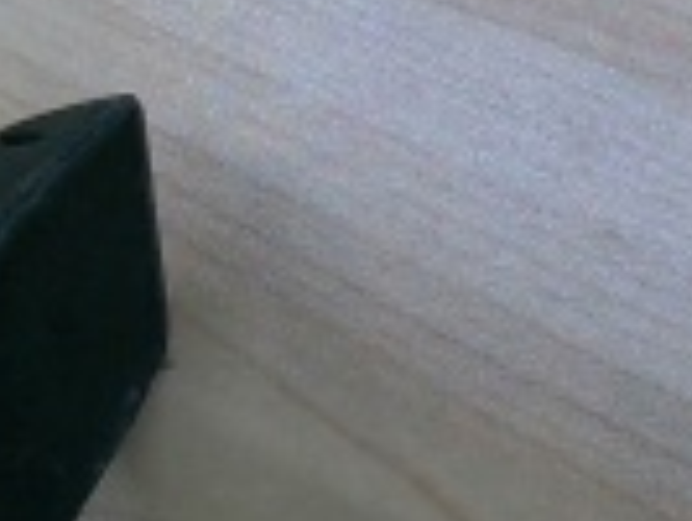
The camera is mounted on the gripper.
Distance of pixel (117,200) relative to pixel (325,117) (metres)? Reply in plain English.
They're about 0.029 m apart.
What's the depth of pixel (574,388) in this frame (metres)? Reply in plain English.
It's about 0.099 m away.
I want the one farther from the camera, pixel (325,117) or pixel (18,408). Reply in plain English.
Probably pixel (325,117).
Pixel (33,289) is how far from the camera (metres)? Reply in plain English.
0.078 m or so.
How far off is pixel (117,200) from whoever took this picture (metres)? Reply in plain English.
Approximately 0.088 m.
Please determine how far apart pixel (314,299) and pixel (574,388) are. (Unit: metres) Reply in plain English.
roughly 0.025 m
